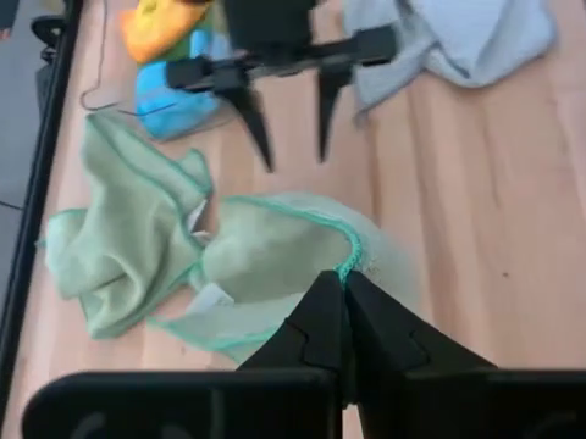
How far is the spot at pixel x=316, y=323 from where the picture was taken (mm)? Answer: 73
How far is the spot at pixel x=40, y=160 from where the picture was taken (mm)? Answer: 608
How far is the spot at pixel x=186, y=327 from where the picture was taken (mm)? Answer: 447
